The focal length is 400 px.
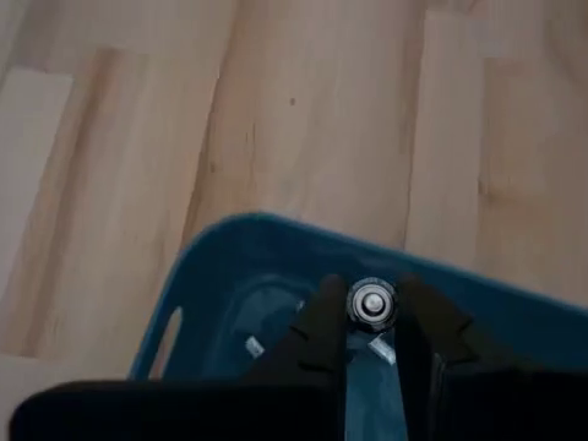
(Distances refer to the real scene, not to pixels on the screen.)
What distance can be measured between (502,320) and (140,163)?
22.7cm

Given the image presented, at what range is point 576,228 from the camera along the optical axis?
0.824 feet

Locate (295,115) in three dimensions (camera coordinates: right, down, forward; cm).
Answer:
(0.2, -7.0, 26.7)

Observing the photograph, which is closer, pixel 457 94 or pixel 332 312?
pixel 332 312

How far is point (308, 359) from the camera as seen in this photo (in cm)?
6.2

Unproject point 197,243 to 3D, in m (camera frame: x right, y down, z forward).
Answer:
(-0.039, 0.009, 0.164)

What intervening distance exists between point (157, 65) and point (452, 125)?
0.205 meters

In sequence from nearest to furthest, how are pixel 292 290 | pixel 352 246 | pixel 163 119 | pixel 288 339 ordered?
pixel 288 339 < pixel 352 246 < pixel 292 290 < pixel 163 119

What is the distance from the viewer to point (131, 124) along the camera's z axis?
0.863 feet

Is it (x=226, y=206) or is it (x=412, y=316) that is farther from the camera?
(x=226, y=206)

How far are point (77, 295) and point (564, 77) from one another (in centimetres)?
35.9

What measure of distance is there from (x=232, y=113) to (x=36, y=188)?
0.128 metres

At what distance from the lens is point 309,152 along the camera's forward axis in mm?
261

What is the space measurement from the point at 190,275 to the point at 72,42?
0.673ft

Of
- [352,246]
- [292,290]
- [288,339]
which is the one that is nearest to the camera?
[288,339]

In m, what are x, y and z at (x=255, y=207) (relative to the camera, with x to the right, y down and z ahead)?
(-0.024, -0.008, 0.251)

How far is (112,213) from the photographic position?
0.249 metres

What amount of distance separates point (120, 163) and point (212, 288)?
0.355ft

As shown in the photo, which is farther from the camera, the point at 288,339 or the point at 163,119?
the point at 163,119

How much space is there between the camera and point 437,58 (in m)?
0.280

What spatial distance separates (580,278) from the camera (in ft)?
0.799

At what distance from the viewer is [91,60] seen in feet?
0.897

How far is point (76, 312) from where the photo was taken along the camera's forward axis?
23.4cm
